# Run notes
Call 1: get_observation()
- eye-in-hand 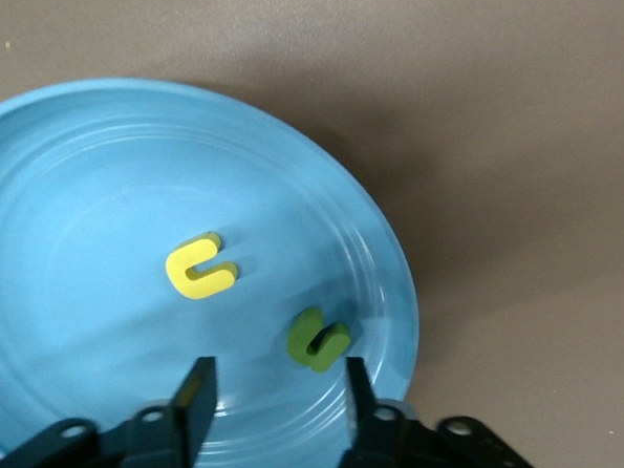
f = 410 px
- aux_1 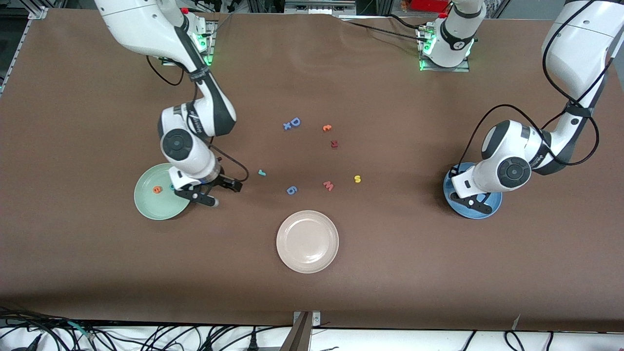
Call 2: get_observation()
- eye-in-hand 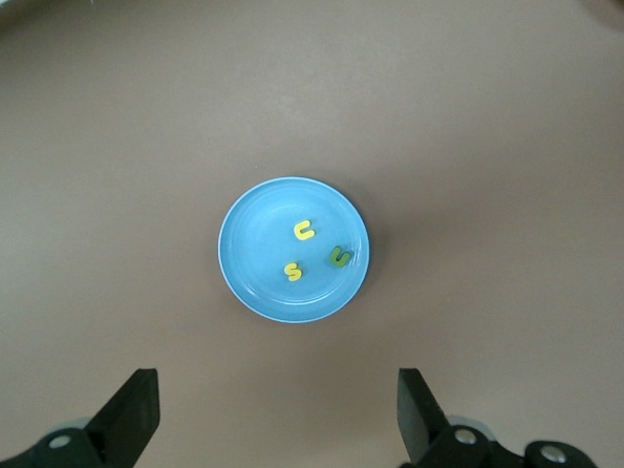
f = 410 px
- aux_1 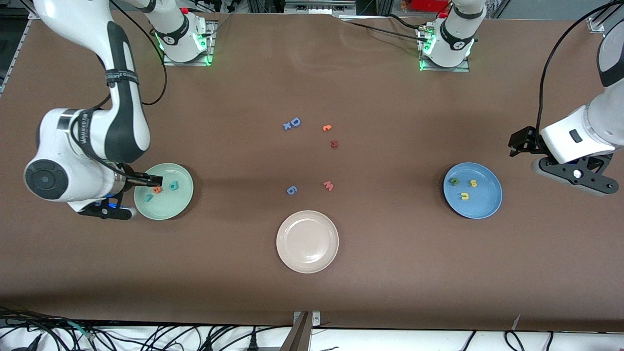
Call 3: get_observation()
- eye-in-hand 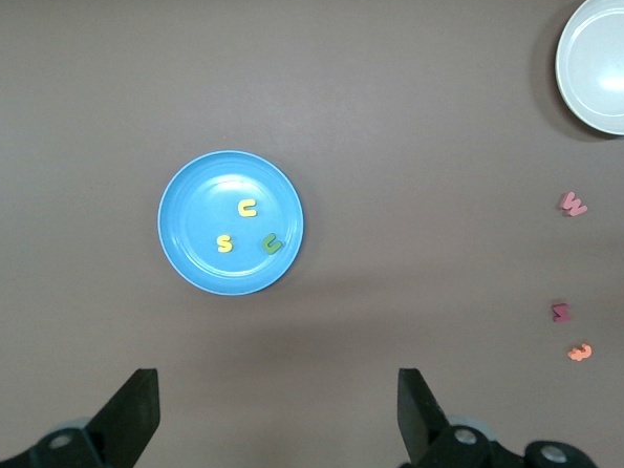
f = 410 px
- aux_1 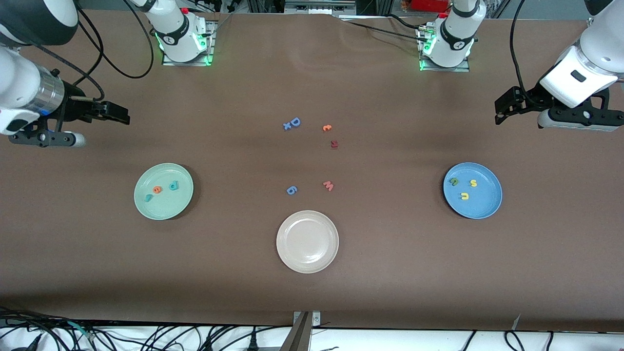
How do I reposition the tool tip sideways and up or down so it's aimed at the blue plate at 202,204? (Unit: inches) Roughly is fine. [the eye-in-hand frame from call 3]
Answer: You'd go 5 inches left and 2 inches up.
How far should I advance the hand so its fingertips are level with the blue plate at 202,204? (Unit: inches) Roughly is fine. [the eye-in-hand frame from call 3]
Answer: About 16 inches, forward only.
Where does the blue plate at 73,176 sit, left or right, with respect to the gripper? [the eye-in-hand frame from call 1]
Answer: It's left for the blue plate at 73,176.
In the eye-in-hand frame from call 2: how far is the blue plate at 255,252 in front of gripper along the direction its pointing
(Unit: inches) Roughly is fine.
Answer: 15 inches from the fingertips.
